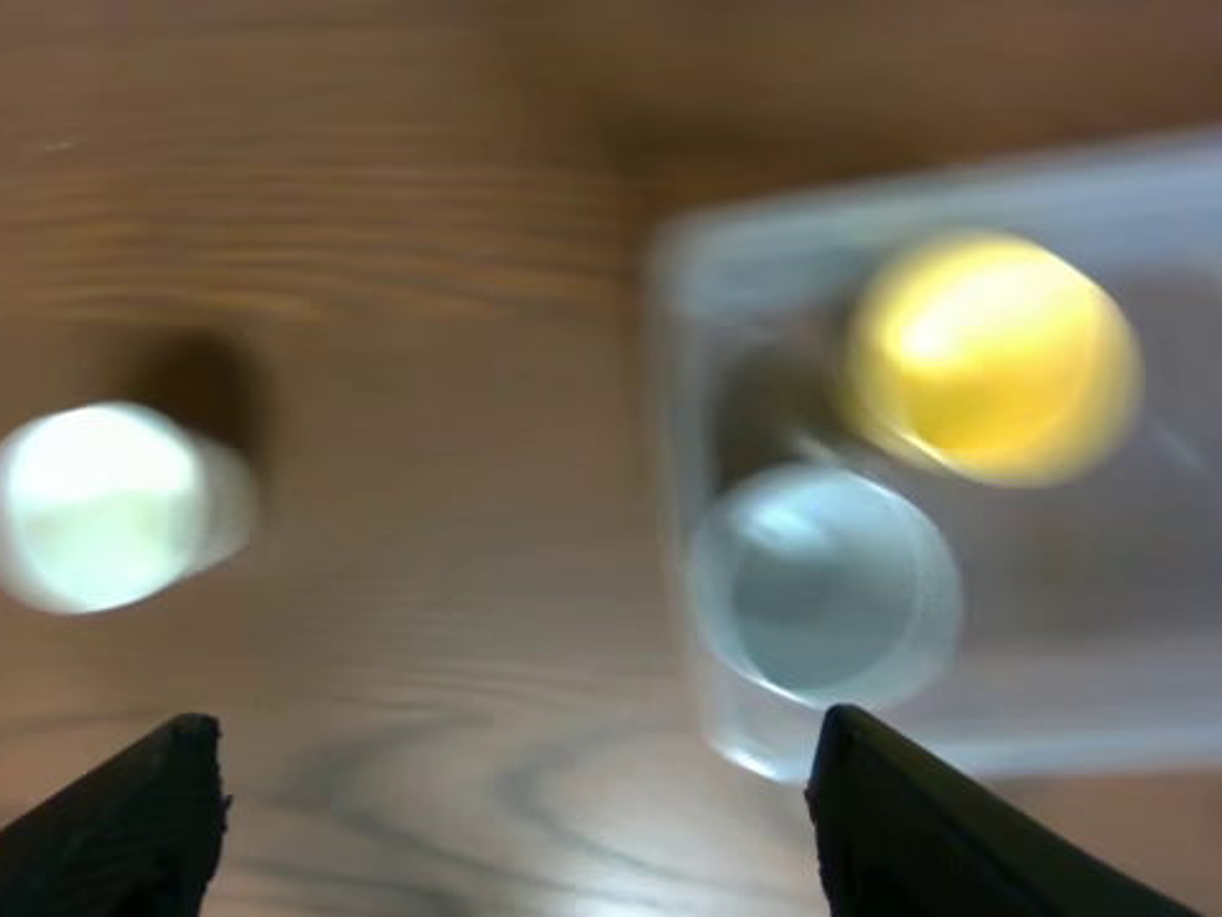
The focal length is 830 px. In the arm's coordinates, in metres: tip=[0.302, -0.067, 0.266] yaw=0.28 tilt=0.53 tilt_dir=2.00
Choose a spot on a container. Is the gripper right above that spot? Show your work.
Container: at (698, 255)
Where the gripper would land: (550, 577)
Gap right in the image ≈ 0.067 m
Gap up in the image ≈ 0.145 m
Image right, in the arm's axes = (cos(yaw), sin(yaw)) = (cos(0.28), sin(0.28)) = (0.961, 0.276)
Image up, in the arm's axes = (-sin(yaw), cos(yaw)) = (-0.276, 0.961)
Move = gap right × image right + gap up × image up = 0.067 × (0.961, 0.276) + 0.145 × (-0.276, 0.961) = (0.024, 0.158) m
Target = tip + move = (0.302, -0.067) + (0.024, 0.158) = (0.326, 0.091) m
Distance to move = √(0.024² + 0.158²) = 0.160 m
Lined up (within 0.02 m)? 0.160 ≥ 0.02, so no
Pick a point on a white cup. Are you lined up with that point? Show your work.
White cup: at (100, 505)
Where the gripper would land: (550, 577)
Gap right in the image ≈ -0.178 m
Gap up in the image ≈ 0.030 m
Image right, in the arm's axes = (cos(yaw), sin(yaw)) = (cos(0.28), sin(0.28)) = (0.961, 0.276)
Image up, in the arm's axes = (-sin(yaw), cos(yaw)) = (-0.276, 0.961)
Move = gap right × image right + gap up × image up = -0.178 × (0.961, 0.276) + 0.030 × (-0.276, 0.961) = (-0.179, -0.020) m
Target = tip + move = (0.302, -0.067) + (-0.179, -0.020) = (0.123, -0.087) m
Distance to move = √((-0.179)² + (-0.020)²) = 0.180 m
Lined up (within 0.02 m)? 0.180 ≥ 0.02, so no
